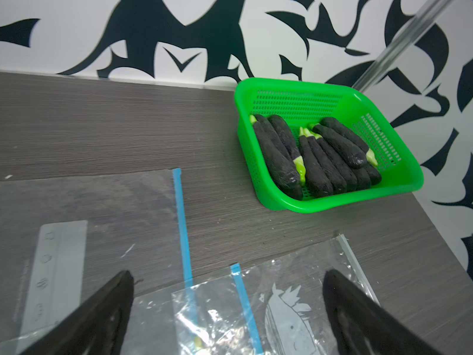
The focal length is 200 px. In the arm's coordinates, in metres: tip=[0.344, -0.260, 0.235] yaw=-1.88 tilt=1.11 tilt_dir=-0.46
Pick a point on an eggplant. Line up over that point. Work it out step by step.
Eggplant: at (352, 154)
Going straight down, the gripper lands at: (176, 308)
Error right in the picture ≈ 0.320 m
Error up in the picture ≈ 0.254 m
Picture right, in the arm's axes = (cos(yaw), sin(yaw)) = (cos(-1.88), sin(-1.88)) = (-0.304, -0.953)
Picture up, in the arm's axes = (-sin(yaw), cos(yaw)) = (0.953, -0.304)
Move = error right × picture right + error up × picture up = 0.320 × (-0.304, -0.953) + 0.254 × (0.953, -0.304) = (0.145, -0.382) m
Target = tip + move = (0.344, -0.260) + (0.145, -0.382) = (0.489, -0.642) m
Distance to move = √(0.145² + (-0.382)²) = 0.409 m
Lined up already (within 0.02 m)? 0.409 ≥ 0.02, so no
